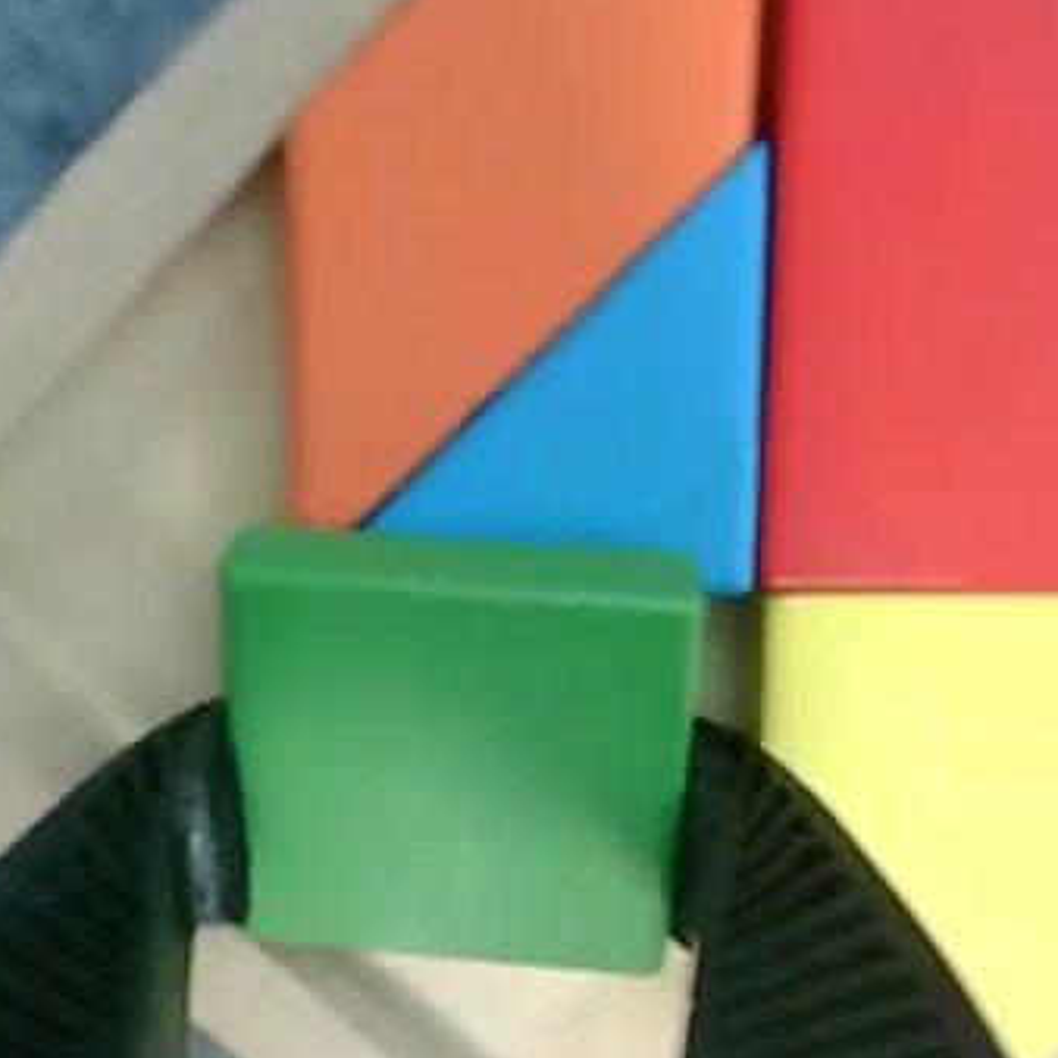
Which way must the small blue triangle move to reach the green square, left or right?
left

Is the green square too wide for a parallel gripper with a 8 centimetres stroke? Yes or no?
no

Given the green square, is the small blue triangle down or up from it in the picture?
up

